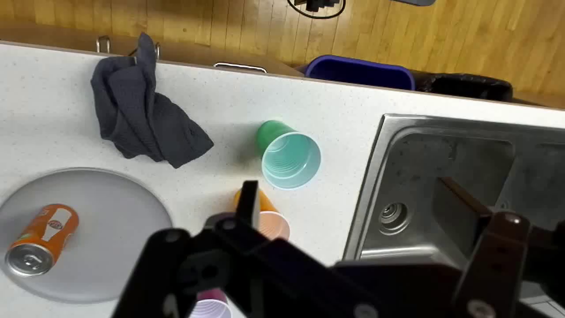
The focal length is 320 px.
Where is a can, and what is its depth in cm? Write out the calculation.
Pixel: (34, 252)
Endpoints: (27, 227), (59, 254)
Size in the image = √((59 - 27)² + (254 - 227)²) = 42 px
True size ≈ 5.9 cm
Distance from the camera = focal length × true size / size in the image = 320 × 5.9 / 42 = 45.0 cm
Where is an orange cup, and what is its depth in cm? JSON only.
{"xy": [273, 223], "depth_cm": 54.1}
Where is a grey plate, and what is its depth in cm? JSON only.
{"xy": [122, 213], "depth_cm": 54.2}
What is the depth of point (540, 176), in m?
0.82
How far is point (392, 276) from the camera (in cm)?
9.0
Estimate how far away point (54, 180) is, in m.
0.49
